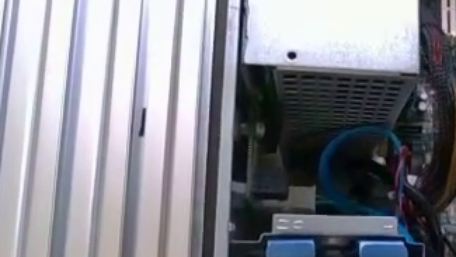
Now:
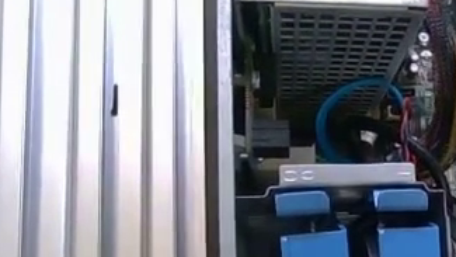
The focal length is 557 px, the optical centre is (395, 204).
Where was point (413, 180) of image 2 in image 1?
[395, 232]
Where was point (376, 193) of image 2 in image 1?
[361, 243]
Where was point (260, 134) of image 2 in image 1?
[259, 181]
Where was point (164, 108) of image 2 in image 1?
[187, 133]
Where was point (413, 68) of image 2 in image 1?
[421, 106]
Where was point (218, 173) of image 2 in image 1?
[215, 222]
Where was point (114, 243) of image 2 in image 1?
out of view
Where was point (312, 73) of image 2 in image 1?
[316, 119]
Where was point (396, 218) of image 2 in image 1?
out of view
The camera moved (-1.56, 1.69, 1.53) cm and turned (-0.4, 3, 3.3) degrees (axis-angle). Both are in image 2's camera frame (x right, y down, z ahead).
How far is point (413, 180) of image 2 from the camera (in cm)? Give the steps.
Match in image 1: (395, 232)
Lens distortion: small
Corrected for the turn = (395, 232) rotated by (0.4, -3, -3.3) degrees = (367, 229)
Disparity in y = 229 − 180 = 49 px
Pixels from centre = 229 − 204 = 25 px
Depth = (focal length × move down − pixels from centre × move ahead) / disparity = (557 × 1.69 − 25 × 1.53) / 49 = (941.33 − 38.25) / 49 = 903.08 / 49 = 18.4 cm
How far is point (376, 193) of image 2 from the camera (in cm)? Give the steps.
Match in image 1: (361, 243)
Lens distortion: small
Corrected for the turn = (361, 243) rotated by (0.4, -3, -3.3) degrees = (334, 242)
Disparity in y = 242 − 193 = 49 px
Pixels from centre = 242 − 204 = 38 px
Depth = (focal length × move down − pixels from centre × move ahead) / disparity = (557 × 1.69 − 38 × 1.53) / 49 = (941.33 − 58.14) / 49 = 883.19 / 49 = 18.0 cm
